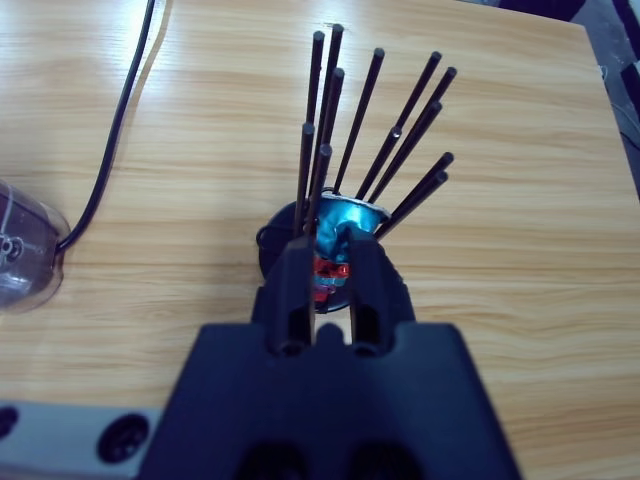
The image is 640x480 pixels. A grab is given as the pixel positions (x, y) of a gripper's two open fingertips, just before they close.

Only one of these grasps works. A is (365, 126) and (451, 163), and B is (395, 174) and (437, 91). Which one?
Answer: A

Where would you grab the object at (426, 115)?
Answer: [[386, 121], [439, 152]]

